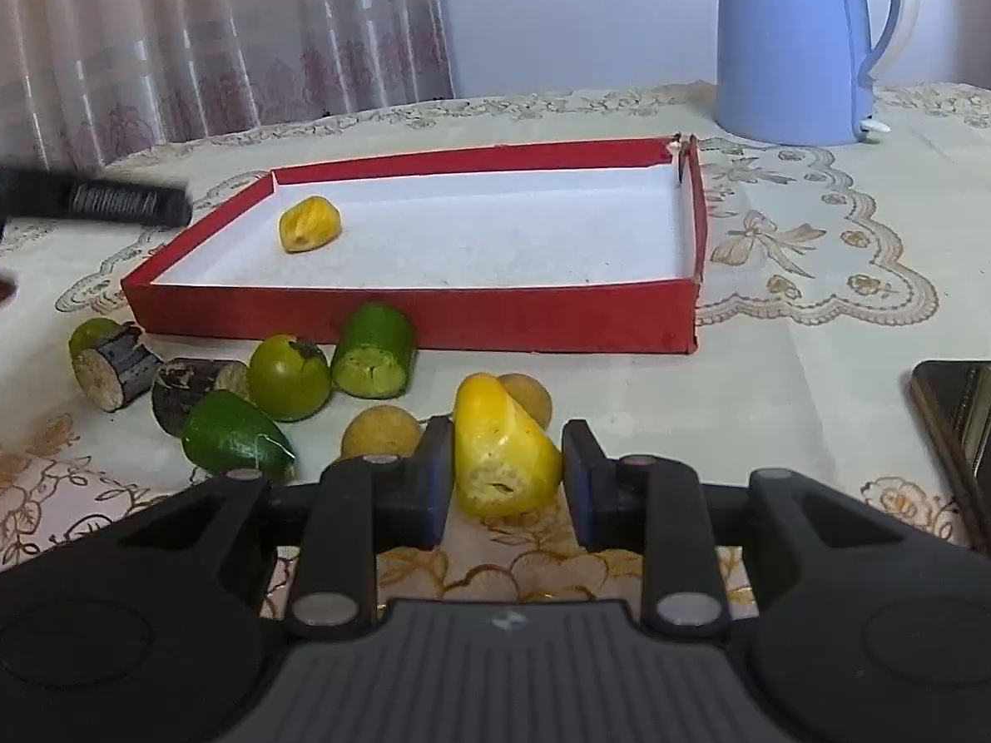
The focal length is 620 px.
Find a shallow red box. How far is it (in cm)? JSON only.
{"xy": [518, 246], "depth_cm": 36.1}
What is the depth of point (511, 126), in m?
0.62
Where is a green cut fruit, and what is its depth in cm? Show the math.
Location: (375, 351)
Edge pixels: (366, 397), (383, 304)
Apparent size = √((383 - 366)² + (397 - 304)²) = 95 px
Real size ≈ 4.0 cm
Depth = focal length × real size / apparent size = 620 × 4.0 / 95 = 26.1 cm
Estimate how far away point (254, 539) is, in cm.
7.5
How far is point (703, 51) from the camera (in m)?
1.15
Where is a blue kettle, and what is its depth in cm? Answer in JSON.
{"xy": [800, 58], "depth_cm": 45.5}
